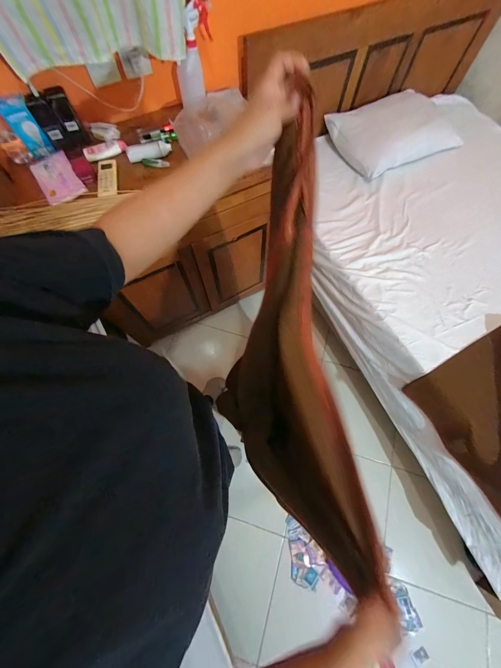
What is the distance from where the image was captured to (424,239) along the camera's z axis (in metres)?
0.982

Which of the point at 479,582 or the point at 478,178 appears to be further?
the point at 478,178

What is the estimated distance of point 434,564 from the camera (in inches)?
41.06

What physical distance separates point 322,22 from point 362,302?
0.965 meters

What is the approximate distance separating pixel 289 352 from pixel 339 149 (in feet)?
3.474

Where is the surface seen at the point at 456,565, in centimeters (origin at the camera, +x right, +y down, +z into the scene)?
(82.3, 92.6, 101.7)

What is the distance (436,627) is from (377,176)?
1771mm

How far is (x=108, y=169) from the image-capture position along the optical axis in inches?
28.55

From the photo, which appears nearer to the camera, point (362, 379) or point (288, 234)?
point (288, 234)

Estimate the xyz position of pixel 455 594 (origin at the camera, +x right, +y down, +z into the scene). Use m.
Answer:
(0.791, 1.007, 0.980)

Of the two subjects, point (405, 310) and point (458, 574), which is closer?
point (405, 310)

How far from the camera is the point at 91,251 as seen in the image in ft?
1.021

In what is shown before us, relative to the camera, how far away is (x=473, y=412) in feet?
2.359

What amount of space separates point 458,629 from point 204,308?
160.8cm

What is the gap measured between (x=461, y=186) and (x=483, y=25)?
2.302ft

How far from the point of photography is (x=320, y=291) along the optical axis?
1.023 metres

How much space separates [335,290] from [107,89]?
954 millimetres

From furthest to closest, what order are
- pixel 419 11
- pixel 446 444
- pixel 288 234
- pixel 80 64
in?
pixel 419 11, pixel 446 444, pixel 80 64, pixel 288 234

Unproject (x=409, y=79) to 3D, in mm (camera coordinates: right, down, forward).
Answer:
(750, -1195, 1195)

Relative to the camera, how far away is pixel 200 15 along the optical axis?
712 millimetres

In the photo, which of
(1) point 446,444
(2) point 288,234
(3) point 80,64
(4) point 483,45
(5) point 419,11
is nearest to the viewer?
(2) point 288,234

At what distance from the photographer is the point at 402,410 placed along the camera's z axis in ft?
2.992

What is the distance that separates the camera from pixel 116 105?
0.762 meters
